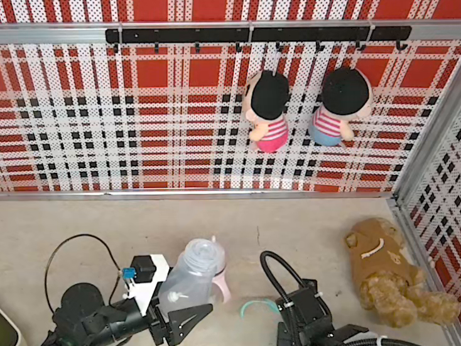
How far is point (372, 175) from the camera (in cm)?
123.7
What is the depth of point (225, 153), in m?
1.208
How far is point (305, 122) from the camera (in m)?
1.123
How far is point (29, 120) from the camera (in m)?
1.107
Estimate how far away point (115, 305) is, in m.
0.701
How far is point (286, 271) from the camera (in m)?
0.842
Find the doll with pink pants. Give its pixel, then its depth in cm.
(265, 100), 96.0 cm
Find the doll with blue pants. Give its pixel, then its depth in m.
(347, 93), 0.939 m
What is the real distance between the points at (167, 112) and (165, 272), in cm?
57.0
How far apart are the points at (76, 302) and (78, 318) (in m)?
0.025
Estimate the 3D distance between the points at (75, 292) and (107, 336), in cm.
9.3
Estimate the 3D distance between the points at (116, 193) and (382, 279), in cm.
71.0
